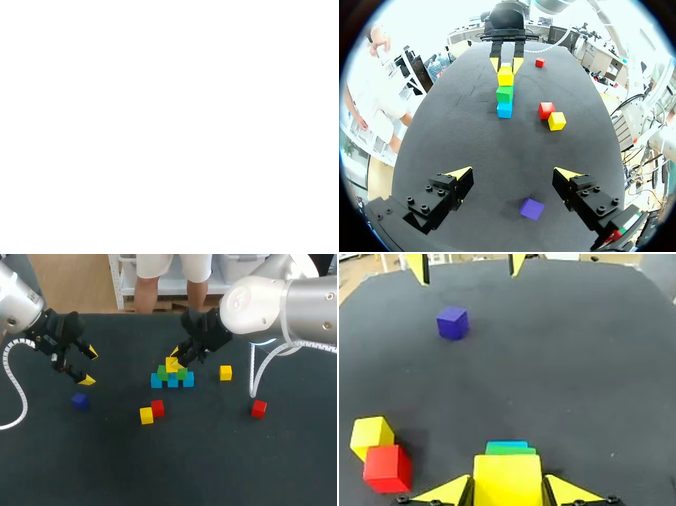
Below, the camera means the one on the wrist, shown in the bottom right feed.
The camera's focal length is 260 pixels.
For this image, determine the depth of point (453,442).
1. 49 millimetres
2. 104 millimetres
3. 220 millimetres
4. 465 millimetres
3
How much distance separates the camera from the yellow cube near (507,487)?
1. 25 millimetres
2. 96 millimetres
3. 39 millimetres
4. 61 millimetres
2
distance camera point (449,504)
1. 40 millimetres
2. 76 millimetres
2
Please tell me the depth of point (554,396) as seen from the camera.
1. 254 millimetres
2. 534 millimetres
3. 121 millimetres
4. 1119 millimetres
1
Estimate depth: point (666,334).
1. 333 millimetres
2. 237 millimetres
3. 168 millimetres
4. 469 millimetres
1
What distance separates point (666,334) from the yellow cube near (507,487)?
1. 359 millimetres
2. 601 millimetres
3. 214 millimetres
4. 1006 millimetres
1
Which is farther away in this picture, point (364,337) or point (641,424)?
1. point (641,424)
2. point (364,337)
2
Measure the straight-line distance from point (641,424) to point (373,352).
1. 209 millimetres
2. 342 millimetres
2
